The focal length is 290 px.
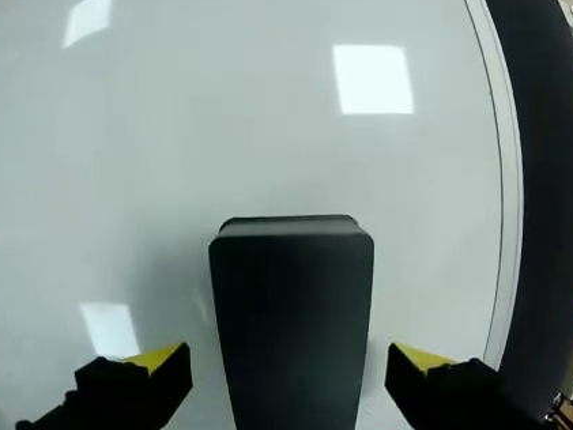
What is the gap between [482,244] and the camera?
11.8 cm

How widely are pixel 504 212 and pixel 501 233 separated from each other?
0.035ft

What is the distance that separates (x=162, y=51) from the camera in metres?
0.11

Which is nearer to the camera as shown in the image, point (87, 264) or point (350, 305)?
point (350, 305)

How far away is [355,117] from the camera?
4.43 inches

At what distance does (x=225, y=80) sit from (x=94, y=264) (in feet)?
0.35

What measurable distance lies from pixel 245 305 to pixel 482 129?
0.435 ft

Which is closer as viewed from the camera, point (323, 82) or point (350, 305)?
point (350, 305)

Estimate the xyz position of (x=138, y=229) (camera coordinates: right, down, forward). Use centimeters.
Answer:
(-6.7, 0.5, 11.7)

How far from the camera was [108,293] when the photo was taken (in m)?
0.12

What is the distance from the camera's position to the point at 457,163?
0.11m

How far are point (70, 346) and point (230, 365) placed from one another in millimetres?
126

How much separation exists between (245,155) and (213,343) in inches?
3.41

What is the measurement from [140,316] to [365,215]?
116 mm

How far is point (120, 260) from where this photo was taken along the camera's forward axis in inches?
4.66

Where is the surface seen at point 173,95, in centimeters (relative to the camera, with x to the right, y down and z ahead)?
(-4.9, -5.3, 11.1)

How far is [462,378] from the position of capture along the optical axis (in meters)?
0.06

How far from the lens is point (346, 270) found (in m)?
0.08

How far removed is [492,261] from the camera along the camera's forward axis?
0.391 feet

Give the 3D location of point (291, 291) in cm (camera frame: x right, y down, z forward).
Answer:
(0.2, 2.2, 8.1)
